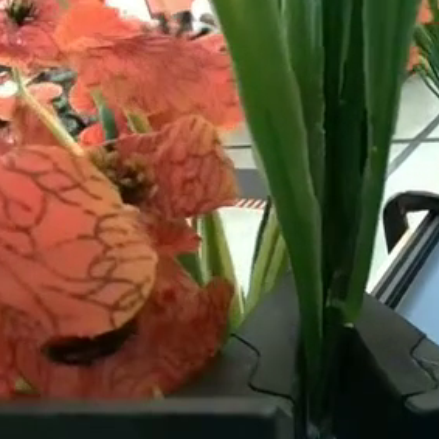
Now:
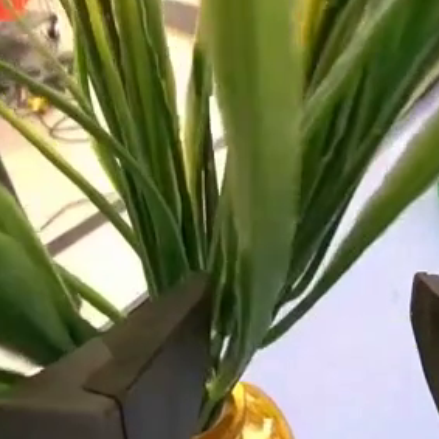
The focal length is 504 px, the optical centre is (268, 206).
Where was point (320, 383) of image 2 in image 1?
out of view
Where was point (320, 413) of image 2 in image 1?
out of view
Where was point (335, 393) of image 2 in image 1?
out of view
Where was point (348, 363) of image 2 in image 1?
out of view
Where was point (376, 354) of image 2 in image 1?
out of view
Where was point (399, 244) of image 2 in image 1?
out of view
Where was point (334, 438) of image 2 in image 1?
out of view
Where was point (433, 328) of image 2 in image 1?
on the gripper
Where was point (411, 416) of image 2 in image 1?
out of view
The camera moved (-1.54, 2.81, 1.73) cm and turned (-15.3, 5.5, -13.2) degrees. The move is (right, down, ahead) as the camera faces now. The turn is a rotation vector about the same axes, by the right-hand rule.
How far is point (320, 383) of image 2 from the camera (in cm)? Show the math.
Match in image 1: out of view, so can't triangulate
Depth: about 29.3 cm
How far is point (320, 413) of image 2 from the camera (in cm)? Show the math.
Match in image 1: out of view, so can't triangulate
Depth: about 27.9 cm
